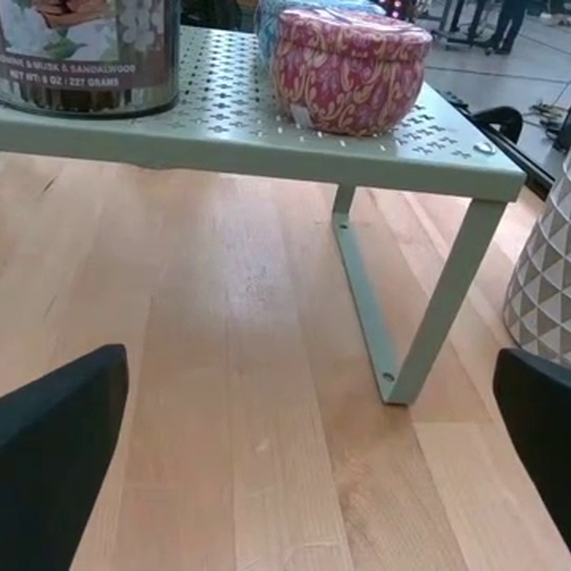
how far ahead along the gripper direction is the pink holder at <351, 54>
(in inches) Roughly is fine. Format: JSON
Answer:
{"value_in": 4}
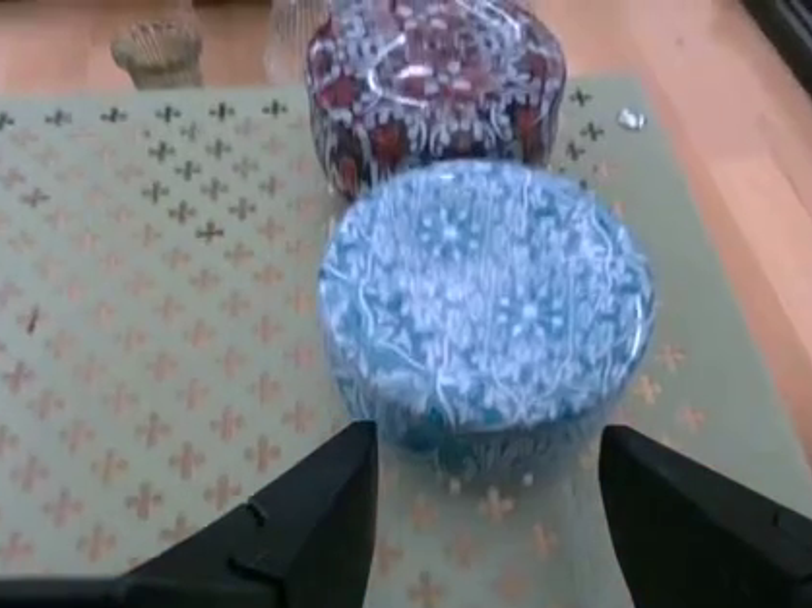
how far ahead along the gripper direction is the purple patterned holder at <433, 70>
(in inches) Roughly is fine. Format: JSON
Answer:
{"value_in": 2}
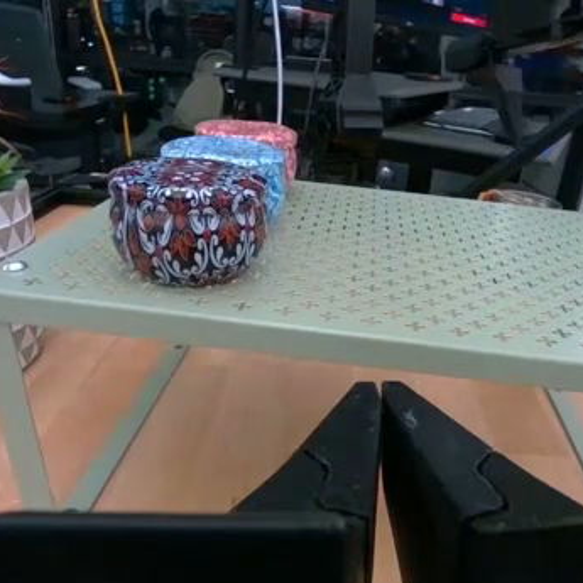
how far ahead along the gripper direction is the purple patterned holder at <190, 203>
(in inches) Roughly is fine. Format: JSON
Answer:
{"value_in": 3}
